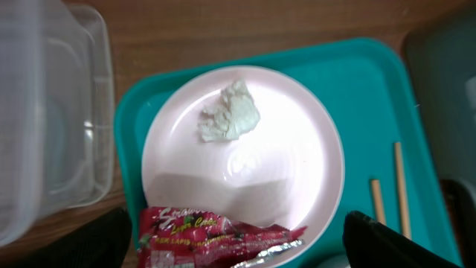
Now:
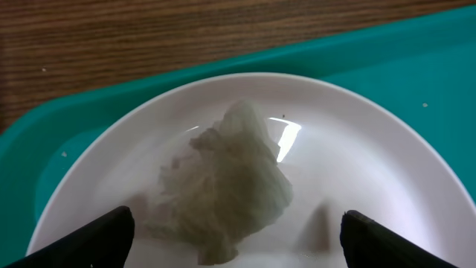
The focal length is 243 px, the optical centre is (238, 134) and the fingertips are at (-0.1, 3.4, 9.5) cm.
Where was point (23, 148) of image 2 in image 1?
[132, 100]
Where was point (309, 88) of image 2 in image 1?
[269, 73]
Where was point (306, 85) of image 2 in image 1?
[268, 72]
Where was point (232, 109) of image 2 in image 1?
[234, 83]
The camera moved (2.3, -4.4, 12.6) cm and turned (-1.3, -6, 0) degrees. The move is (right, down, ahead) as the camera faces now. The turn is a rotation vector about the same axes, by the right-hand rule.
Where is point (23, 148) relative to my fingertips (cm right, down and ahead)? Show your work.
In image 1: (132, 100)
Lens distortion: small
Corrected for the turn = (132, 100) rotated by (1.3, 6, 0) degrees = (161, 96)
Disparity in x = 161 - 23 = 138 px
Pixels from centre = 161 - 238 = -77 px
Depth = (focal length · move right - pixels from centre · move ahead) / disparity = (243 · 2.3 - (-77) · 12.6) / 138 = (558.9 - (-970.2)) / 138 = 1529.1 / 138 = 11.1 cm
Right of the camera ≈ -10.0 cm
Down from the camera ≈ 0.6 cm
From the fingertips = (right, down, depth) - fingertips = (-10.0, 0.6, 11.1) - (-0.1, 3.4, 9.5) = (-9.9, -2.8, 1.6) cm
Between the fingers? no
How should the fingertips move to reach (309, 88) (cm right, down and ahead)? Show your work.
In image 1: (269, 73)
Lens distortion: small
Corrected for the turn = (269, 73) rotated by (1.3, 6, 0) degrees = (296, 66)
Disparity in y = 66 - 88 = -22 px
Pixels from centre = 66 - 134 = -68 px
Depth = (focal length · move down - pixels from centre · move ahead) / disparity = (243 · (-4.4) - (-68) · 12.6) / (-22) = (-1069.2 - (-856.8)) / (-22) = -212.4 / (-22) = 9.7 cm
Right of the camera = (x - centre x) · depth / focal length = (309 - 238) · 9.7 / 243 = 2.8 cm
Down from the camera = (y - centre y) · depth / focal length = (88 - 134) · 9.7 / 243 = -1.8 cm
From the fingertips = (right, down, depth) - fingertips = (2.8, -1.8, 9.7) - (-0.1, 3.4, 9.5) = (2.9, -5.2, 0.2) cm
Between the fingers? no
